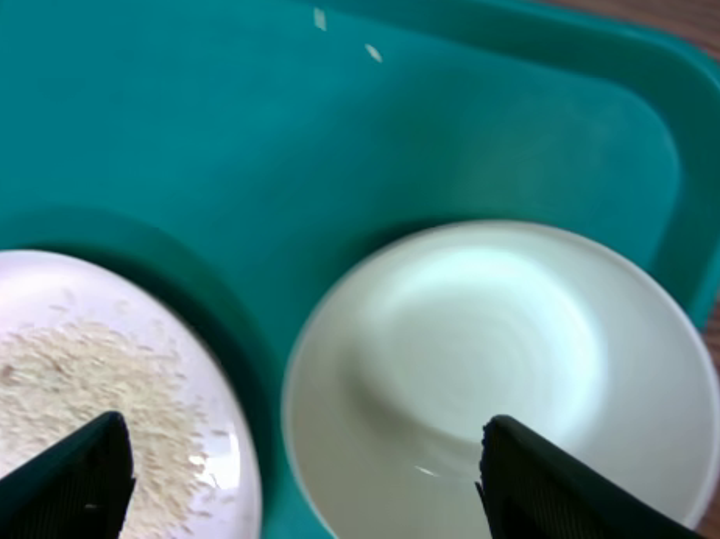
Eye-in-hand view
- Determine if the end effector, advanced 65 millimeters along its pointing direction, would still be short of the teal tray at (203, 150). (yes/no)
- Yes
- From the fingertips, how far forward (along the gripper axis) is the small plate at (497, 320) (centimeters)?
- 8.4 centimeters
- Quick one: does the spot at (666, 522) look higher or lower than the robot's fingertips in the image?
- Lower
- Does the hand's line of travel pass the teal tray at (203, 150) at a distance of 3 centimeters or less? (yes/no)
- No
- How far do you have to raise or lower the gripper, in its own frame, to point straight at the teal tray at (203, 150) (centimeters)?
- Up: 2.6 centimeters
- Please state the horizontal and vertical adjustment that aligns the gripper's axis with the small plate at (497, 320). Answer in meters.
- Right: 0.069 meters, then down: 0.025 meters
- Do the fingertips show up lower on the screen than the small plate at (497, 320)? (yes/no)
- Yes
